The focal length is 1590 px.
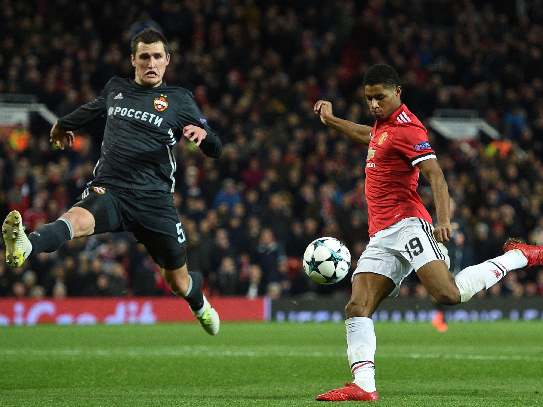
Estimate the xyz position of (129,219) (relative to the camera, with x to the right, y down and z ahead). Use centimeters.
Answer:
(-115, 13, 1286)

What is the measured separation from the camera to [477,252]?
32656 mm

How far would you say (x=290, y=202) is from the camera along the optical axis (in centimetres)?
3266

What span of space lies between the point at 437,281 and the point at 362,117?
85.0 ft

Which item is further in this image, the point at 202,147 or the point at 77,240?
the point at 77,240

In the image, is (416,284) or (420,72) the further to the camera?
(420,72)

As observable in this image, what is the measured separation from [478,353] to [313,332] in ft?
23.0

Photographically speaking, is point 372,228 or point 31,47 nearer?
point 372,228

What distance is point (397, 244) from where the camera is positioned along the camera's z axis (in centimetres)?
1172

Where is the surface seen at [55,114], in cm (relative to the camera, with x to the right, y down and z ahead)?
(-441, -182, 3247)

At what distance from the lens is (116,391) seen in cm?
1211

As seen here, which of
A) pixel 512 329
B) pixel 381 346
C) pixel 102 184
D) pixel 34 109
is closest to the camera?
pixel 102 184

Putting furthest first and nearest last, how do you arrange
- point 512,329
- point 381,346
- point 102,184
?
point 512,329 → point 381,346 → point 102,184

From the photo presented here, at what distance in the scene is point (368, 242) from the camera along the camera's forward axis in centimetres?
3180

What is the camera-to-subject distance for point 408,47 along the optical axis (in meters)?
42.5

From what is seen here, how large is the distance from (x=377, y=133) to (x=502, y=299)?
2095 centimetres

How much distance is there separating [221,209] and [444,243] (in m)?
6.73

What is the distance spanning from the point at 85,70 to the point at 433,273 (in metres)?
22.8

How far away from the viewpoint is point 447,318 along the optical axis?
3250 centimetres

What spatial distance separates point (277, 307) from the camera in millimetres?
31172

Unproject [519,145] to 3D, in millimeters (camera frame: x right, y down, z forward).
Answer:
(6162, -1454, 39531)

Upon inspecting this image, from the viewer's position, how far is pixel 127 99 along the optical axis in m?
13.2

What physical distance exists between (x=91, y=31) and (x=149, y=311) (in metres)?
8.17
